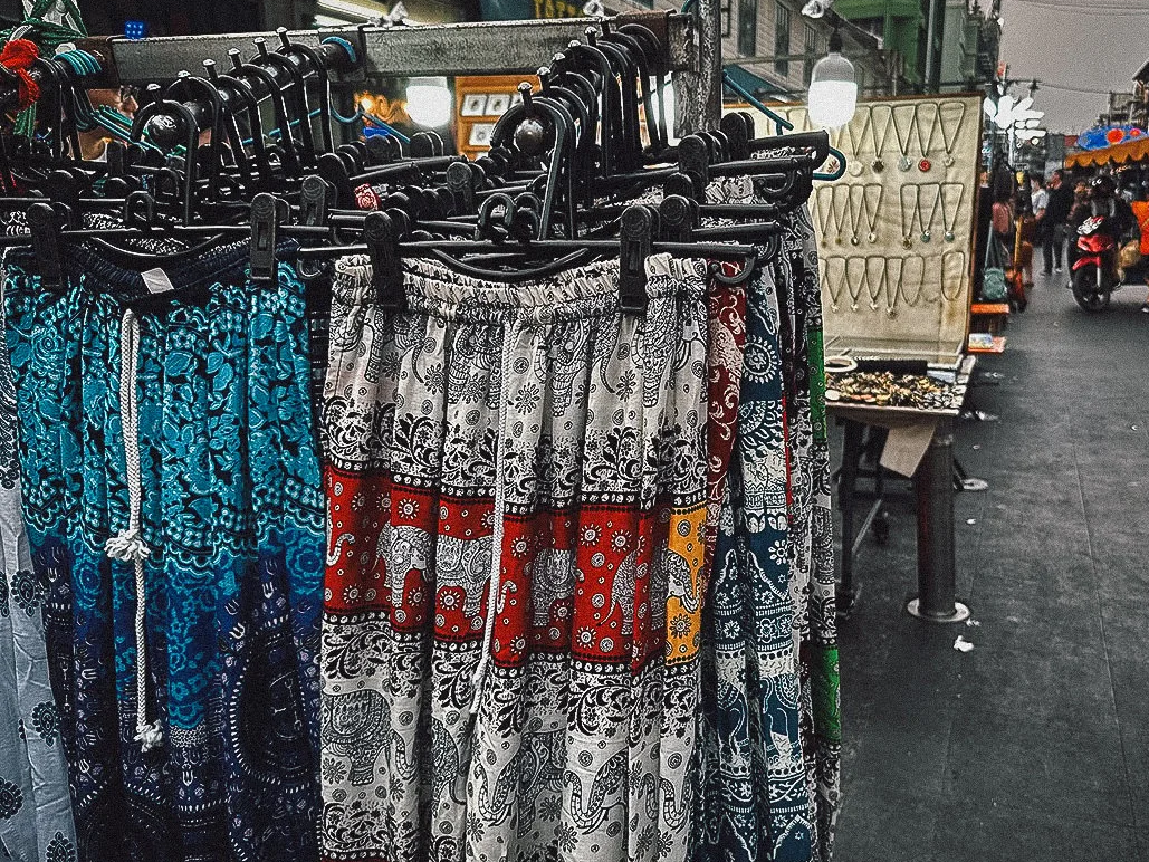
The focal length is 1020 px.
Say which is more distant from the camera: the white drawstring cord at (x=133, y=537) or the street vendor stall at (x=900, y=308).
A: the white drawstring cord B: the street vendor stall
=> B
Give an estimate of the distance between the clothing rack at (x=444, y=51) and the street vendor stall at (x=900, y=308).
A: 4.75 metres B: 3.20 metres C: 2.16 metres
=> C
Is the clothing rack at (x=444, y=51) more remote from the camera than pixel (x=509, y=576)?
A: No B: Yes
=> B
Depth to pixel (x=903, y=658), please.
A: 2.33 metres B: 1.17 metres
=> A
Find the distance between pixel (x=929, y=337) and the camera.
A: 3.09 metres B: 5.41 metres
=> A
